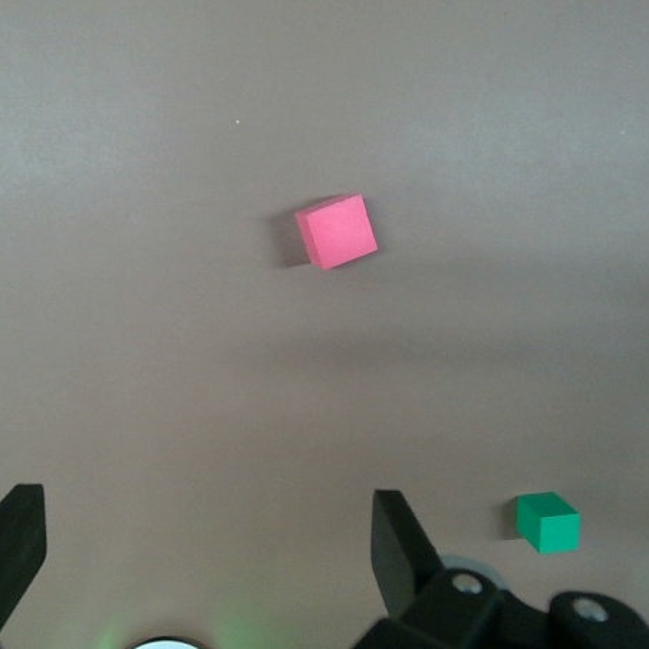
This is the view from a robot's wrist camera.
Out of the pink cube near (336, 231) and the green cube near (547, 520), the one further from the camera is the green cube.
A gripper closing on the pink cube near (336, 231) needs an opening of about 6.6 cm.
